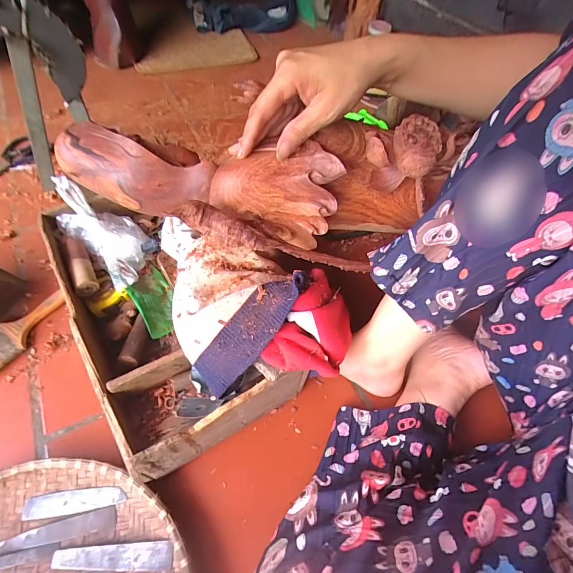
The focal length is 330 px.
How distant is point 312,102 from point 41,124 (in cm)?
50.2

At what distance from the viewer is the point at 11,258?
57.2cm

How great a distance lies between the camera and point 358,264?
40.0 centimetres

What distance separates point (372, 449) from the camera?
0.361 m

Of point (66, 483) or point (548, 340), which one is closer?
point (548, 340)

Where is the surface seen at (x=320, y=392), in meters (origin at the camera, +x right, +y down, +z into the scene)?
(0.048, 0.151, 0.476)

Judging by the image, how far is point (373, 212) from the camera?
1.269 ft

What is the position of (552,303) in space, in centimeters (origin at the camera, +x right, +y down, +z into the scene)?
(22.8, 1.5, 28.5)

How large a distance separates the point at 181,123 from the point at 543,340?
2.781ft

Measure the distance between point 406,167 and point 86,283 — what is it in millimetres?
416

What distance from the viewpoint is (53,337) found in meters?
0.497

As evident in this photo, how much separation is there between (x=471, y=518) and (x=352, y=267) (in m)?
0.266

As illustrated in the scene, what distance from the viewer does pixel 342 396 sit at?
1.569 ft

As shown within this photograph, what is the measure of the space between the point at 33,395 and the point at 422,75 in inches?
23.67

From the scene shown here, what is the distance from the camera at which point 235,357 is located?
0.356 m

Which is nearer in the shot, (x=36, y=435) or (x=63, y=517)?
(x=63, y=517)

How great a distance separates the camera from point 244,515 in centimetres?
39.6

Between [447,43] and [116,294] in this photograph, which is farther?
[116,294]

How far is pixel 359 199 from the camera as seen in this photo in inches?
14.45

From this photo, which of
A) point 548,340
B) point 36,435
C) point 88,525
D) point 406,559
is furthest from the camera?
point 36,435

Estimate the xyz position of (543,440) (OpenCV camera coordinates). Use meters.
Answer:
(0.250, 0.149, 0.323)

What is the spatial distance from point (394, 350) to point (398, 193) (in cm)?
18.6

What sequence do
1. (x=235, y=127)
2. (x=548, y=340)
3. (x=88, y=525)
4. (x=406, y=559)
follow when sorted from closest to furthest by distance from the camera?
(x=406, y=559) < (x=548, y=340) < (x=88, y=525) < (x=235, y=127)
